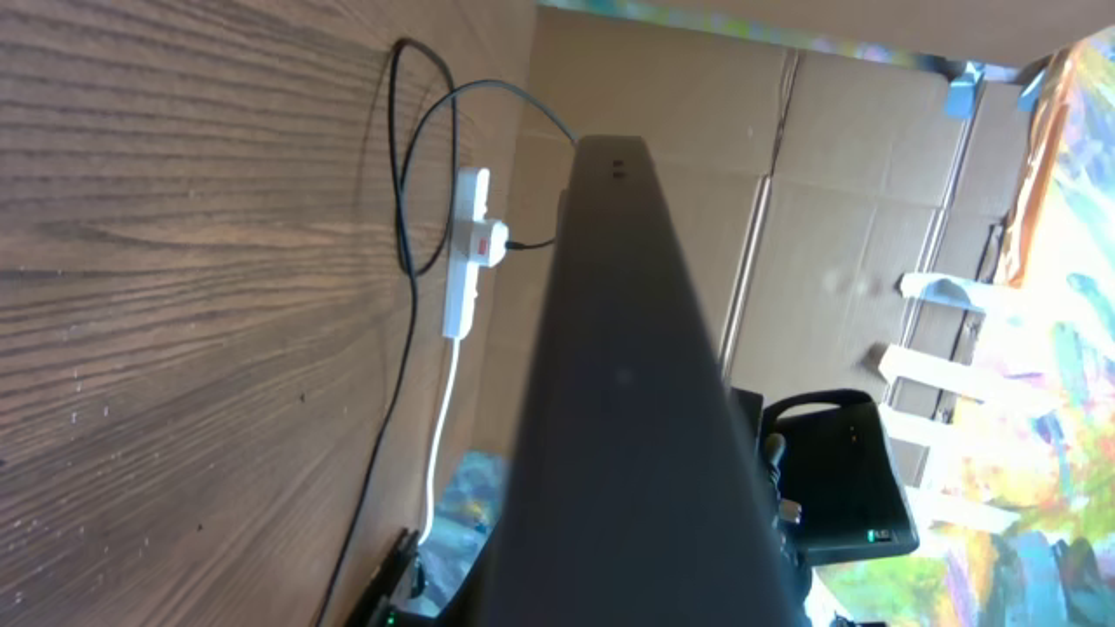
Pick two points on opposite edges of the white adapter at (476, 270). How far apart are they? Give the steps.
True span ≈ 19.7 cm
Edges: (471, 326), (485, 170)
Span in pixels = √((485 - 471)² + (326 - 170)²) = 157 px
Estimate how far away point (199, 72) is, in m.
0.217
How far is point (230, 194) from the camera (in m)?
0.248
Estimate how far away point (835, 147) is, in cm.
96.0
